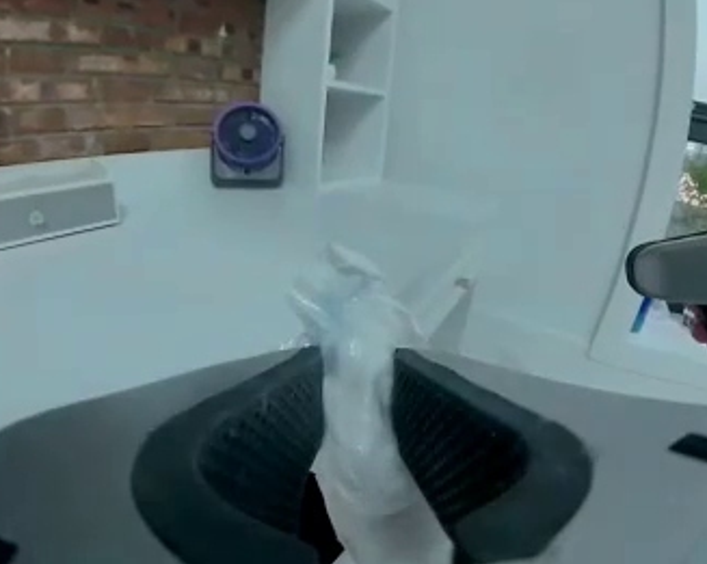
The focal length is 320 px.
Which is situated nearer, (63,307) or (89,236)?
(63,307)

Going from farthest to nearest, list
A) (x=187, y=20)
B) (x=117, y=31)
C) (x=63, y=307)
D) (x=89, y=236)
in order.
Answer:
(x=187, y=20) > (x=117, y=31) > (x=89, y=236) > (x=63, y=307)

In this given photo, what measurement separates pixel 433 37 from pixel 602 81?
1.685ft

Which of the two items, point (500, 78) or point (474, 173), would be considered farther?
point (474, 173)

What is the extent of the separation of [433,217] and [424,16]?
27.09 inches

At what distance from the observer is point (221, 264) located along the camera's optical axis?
386 millimetres

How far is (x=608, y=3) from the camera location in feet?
1.703

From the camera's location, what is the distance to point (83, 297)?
281 mm

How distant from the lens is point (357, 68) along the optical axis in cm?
81.8

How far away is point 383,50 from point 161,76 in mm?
597

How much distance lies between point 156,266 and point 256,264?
11.9cm

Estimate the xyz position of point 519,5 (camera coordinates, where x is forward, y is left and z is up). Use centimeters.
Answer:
(63.2, -48.3, 74.0)

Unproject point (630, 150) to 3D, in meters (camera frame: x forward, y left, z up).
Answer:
(0.665, -0.746, 0.302)

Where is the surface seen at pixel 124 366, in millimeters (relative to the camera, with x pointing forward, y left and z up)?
(228, 173, -73)

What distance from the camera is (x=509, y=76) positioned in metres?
0.741

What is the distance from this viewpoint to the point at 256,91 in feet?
2.641

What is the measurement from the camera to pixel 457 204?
767 millimetres

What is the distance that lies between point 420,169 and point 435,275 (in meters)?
0.628

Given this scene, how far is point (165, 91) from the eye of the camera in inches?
23.77

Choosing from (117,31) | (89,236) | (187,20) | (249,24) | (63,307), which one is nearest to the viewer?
(63,307)

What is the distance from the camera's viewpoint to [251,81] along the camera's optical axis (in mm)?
776

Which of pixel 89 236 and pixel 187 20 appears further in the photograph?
pixel 187 20

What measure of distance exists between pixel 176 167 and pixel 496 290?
38.32 inches
